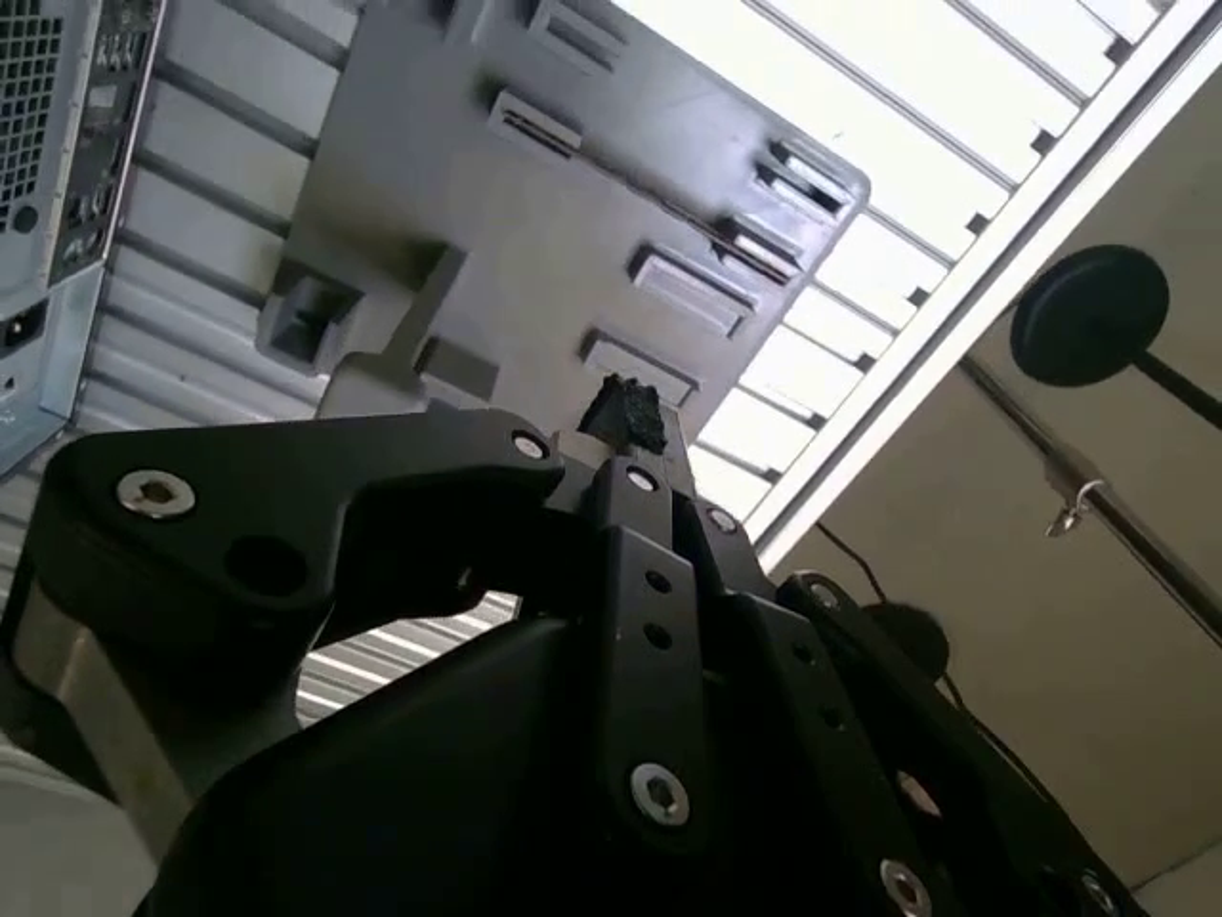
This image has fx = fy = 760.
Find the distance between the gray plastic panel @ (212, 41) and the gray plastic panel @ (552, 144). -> About 5.6 inches.
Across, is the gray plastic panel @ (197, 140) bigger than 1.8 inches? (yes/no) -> No.
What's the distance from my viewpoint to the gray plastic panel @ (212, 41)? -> About 11.7 inches.
